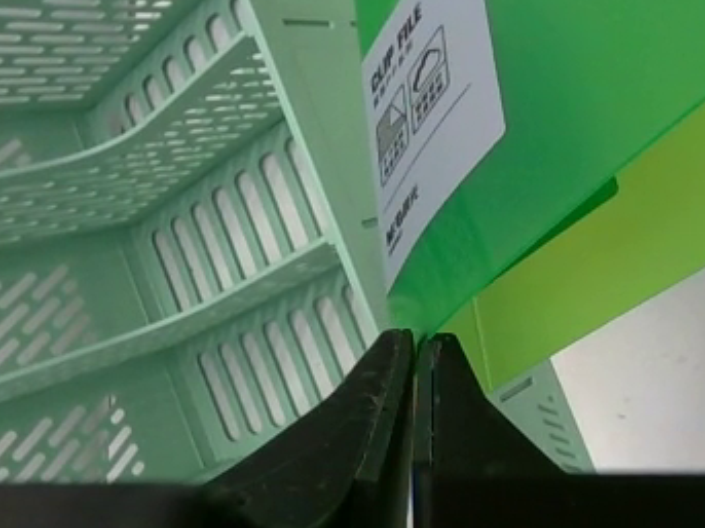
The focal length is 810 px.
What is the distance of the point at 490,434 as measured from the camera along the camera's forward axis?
0.301 ft

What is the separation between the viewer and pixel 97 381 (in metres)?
0.47

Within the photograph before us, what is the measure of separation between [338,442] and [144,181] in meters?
0.36

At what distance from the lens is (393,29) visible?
0.18 meters

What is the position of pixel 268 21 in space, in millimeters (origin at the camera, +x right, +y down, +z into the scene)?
(-29, -85, 288)

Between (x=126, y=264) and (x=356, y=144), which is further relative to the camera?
(x=126, y=264)

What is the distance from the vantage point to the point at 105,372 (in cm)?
47.6

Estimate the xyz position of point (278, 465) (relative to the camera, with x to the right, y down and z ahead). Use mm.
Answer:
(-7, 21, 85)

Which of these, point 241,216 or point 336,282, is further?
point 241,216

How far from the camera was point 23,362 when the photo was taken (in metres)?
0.45

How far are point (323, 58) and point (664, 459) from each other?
20.3cm

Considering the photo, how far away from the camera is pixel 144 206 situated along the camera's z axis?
0.47 metres

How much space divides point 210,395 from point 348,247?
250 mm

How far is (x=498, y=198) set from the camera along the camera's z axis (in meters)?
0.14

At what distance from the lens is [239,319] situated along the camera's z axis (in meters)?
0.46

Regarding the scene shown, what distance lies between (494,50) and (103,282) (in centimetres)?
38.9

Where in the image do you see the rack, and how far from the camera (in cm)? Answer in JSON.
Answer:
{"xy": [56, 210], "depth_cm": 42.1}

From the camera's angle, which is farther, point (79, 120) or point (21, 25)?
point (79, 120)
